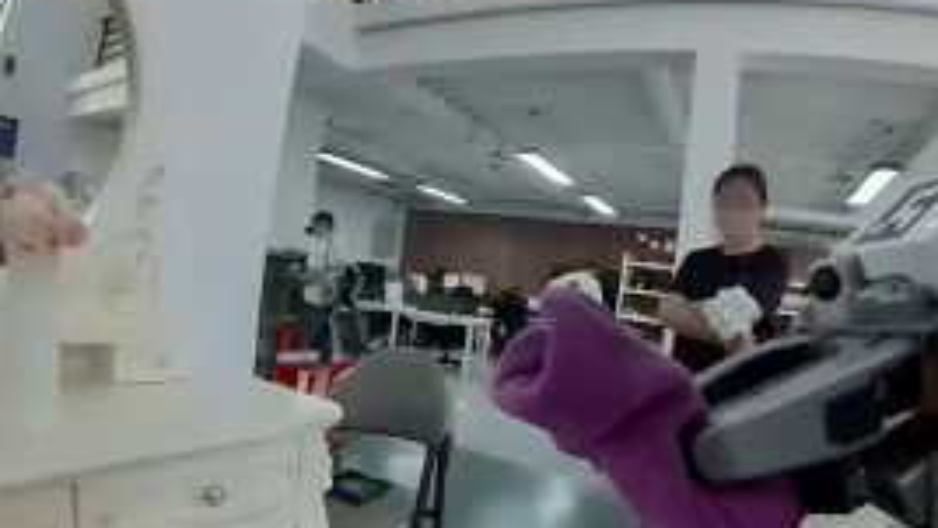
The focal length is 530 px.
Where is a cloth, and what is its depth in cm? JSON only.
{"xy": [614, 400], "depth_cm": 16.8}
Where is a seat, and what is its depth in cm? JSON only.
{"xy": [397, 396], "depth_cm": 152.3}
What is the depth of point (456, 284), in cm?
544.7
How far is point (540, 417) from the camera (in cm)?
16.8
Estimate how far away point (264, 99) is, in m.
1.181
